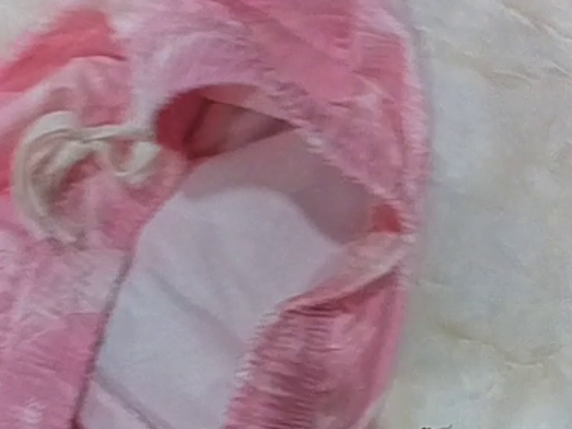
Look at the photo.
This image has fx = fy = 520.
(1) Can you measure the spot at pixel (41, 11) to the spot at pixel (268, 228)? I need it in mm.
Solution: 191
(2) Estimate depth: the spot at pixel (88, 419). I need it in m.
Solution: 0.220
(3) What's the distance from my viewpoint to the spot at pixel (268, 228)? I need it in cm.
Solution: 23.3
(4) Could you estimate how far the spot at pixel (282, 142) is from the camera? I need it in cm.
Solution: 24.1
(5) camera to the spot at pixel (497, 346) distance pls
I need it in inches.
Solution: 8.5
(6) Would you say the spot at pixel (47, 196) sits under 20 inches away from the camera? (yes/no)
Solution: yes
